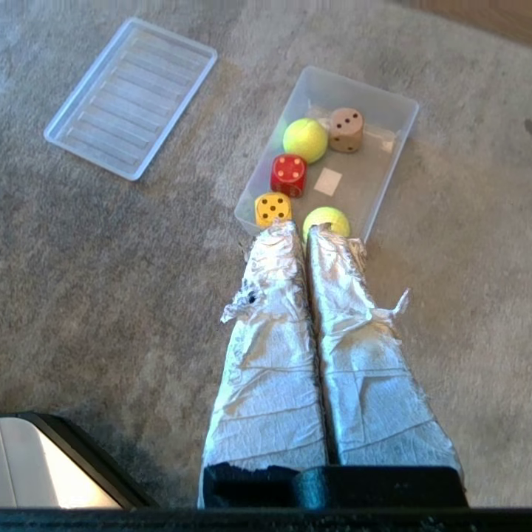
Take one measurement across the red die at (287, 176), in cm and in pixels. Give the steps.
Physical size ≈ 5.8 cm
Endpoints: (285, 194), (291, 154)
Size in pixels = sqrt((291 - 285)^2 + (194 - 154)^2) = 40 px
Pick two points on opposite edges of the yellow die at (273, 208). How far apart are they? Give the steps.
Physical size ≈ 5.2 cm
Endpoints: (255, 211), (291, 206)
Size in pixels = sqrt((291 - 255)^2 + (211 - 206)^2) = 36 px
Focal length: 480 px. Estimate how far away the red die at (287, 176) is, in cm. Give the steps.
Depth = focal length * physical size / size in pixels = 480 * 5.8 / 40 = 69.6 cm
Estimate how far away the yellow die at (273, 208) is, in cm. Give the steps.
Depth = focal length * physical size / size in pixels = 480 * 5.2 / 36 = 69.3 cm
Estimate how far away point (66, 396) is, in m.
0.671
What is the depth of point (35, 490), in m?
0.402
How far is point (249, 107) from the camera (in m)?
0.793
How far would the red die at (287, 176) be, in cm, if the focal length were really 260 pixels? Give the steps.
Depth = focal length * physical size / size in pixels = 260 * 5.8 / 40 = 37.7 cm
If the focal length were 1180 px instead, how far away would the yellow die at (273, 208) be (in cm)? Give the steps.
Depth = focal length * physical size / size in pixels = 1180 * 5.2 / 36 = 170.4 cm
